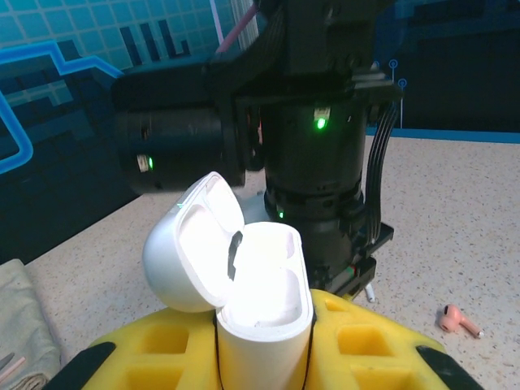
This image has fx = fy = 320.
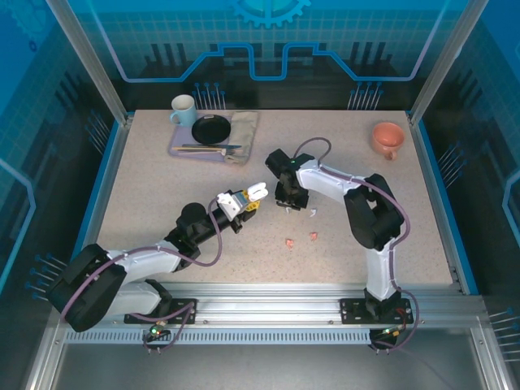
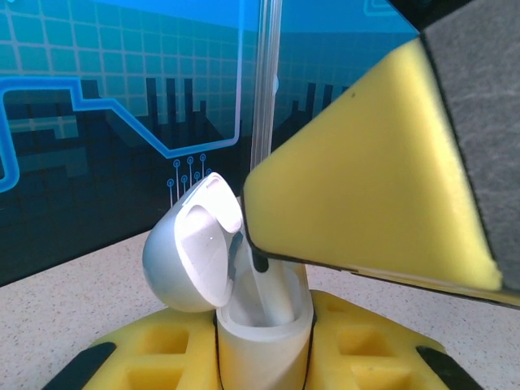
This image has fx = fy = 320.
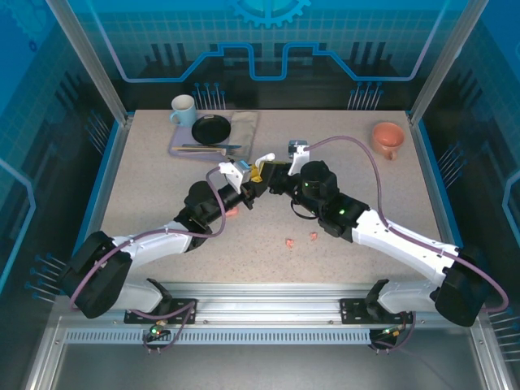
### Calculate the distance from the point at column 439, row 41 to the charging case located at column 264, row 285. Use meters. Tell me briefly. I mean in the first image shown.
Roughly 0.666 meters in a straight line.

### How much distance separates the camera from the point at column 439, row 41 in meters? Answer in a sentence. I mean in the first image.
It's about 0.572 meters away.

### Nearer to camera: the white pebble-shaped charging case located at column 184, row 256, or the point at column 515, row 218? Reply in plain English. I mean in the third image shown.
The point at column 515, row 218, by the look of it.

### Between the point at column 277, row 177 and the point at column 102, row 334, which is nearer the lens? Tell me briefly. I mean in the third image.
The point at column 277, row 177.

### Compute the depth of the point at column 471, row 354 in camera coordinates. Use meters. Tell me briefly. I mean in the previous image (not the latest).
Around 0.405 meters.

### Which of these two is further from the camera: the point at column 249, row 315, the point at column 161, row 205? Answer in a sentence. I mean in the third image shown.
My answer is the point at column 161, row 205.

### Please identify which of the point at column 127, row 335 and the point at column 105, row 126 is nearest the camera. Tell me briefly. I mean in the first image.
Closer: the point at column 127, row 335

